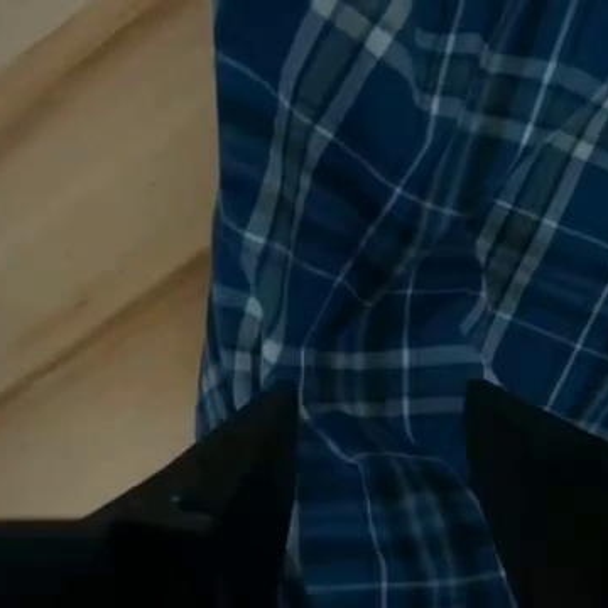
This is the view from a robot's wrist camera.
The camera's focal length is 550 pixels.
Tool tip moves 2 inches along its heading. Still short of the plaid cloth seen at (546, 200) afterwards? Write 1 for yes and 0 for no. 1
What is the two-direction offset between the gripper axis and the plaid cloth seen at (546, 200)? It's 2.7 inches to the right and 1.0 inches up in the gripper's frame.
